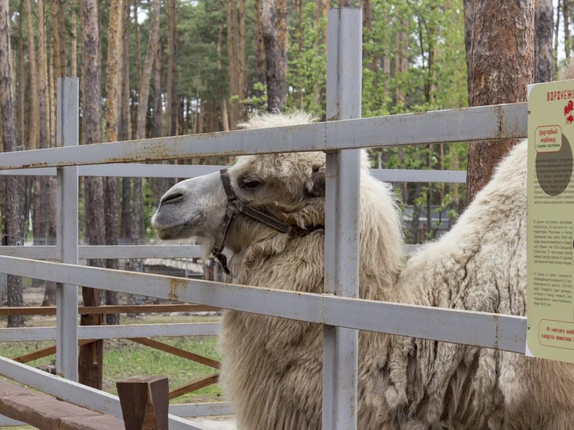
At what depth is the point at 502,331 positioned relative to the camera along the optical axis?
66.8 inches

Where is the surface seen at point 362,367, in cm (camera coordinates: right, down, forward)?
(30, 62, 276)

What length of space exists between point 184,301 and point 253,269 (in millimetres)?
631

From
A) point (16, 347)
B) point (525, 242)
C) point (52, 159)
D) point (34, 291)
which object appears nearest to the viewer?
point (525, 242)

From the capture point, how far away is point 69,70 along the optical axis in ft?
125

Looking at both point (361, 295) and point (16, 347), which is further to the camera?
point (16, 347)

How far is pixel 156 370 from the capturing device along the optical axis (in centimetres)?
1113

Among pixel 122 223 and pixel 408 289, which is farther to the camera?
pixel 122 223

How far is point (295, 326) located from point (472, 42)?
3103 millimetres

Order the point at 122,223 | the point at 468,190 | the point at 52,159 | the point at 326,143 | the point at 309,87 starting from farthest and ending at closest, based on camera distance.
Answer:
the point at 122,223 → the point at 309,87 → the point at 468,190 → the point at 52,159 → the point at 326,143

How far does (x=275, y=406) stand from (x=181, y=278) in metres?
0.73

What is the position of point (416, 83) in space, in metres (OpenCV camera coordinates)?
(3.54, -3.61, 18.85)

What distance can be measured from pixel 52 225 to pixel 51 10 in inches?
355

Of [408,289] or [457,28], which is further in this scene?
[457,28]

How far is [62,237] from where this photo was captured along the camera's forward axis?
3.58 metres

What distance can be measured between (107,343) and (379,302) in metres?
12.7

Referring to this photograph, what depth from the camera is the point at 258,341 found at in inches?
122

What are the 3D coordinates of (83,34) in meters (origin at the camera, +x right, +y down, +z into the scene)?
(-4.23, -3.76, 14.20)

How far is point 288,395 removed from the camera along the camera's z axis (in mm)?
2938

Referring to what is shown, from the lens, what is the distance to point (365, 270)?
3.02 m

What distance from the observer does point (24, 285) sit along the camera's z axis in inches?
918

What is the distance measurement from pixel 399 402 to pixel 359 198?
91cm

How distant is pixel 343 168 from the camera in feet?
7.26
